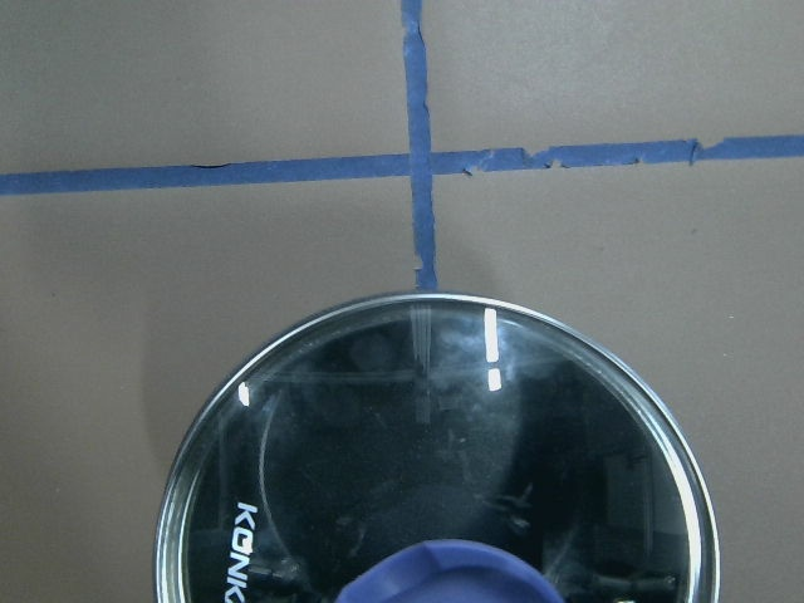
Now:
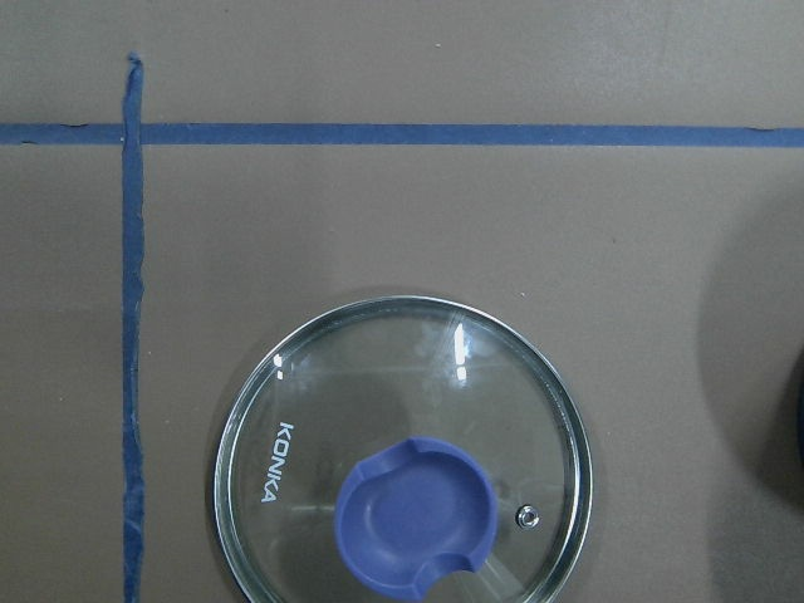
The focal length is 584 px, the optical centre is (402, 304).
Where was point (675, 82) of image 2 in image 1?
[107, 123]
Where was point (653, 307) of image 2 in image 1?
[95, 364]
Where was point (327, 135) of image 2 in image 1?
out of view
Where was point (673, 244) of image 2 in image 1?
[114, 298]
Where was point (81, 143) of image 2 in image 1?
out of view
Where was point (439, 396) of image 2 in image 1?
out of view
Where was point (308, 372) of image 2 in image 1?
out of view
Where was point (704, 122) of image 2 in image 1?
[141, 165]
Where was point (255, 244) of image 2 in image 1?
out of view
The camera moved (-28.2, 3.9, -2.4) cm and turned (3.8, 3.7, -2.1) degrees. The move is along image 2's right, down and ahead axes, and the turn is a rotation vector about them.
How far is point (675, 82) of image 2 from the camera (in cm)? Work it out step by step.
Match in image 1: (107, 123)
Lens distortion: small
Corrected for the turn = (107, 123) rotated by (-3.8, -3.7, 2.1) degrees = (71, 148)
Shift in x = 71 − 675 = -604 px
Pixels from centre = 71 − 402 = -331 px
Depth = (focal length × move right − pixels from centre × move ahead) / shift = (584 × (-28.2) − (-331) × (-2.4)) / (-604) = (-16468.8 − 794.4) / (-604) = -17263.2 / (-604) = 28.6 cm
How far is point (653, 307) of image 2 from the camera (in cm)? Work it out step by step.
Match in image 1: (95, 364)
Lens distortion: small
Corrected for the turn = (95, 364) rotated by (-3.8, -3.7, 2.1) degrees = (39, 394)
Shift in x = 39 − 653 = -614 px
Pixels from centre = 39 − 402 = -363 px
Depth = (focal length × move right − pixels from centre × move ahead) / shift = (584 × (-28.2) − (-363) × (-2.4)) / (-614) = (-16468.8 − 871.2) / (-614) = -17340 / (-614) = 28.2 cm
